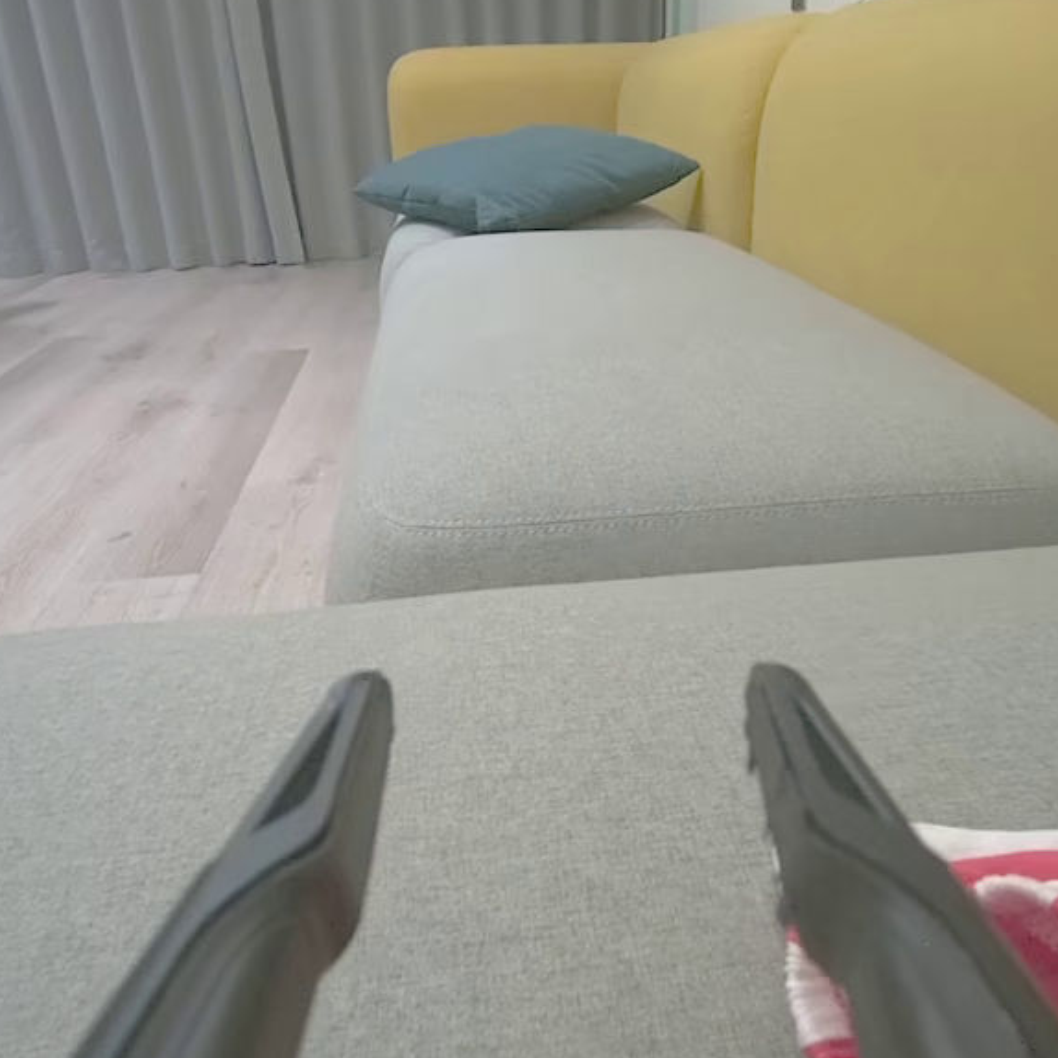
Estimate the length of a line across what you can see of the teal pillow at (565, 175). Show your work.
Actual span ≈ 65.6 cm
Endpoints: (356, 190), (698, 166)
Span in pixels = √((698 - 356)² + (190 - 166)²) = 343 px
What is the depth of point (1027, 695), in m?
0.311
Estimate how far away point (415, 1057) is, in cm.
20.5
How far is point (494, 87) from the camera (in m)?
2.498
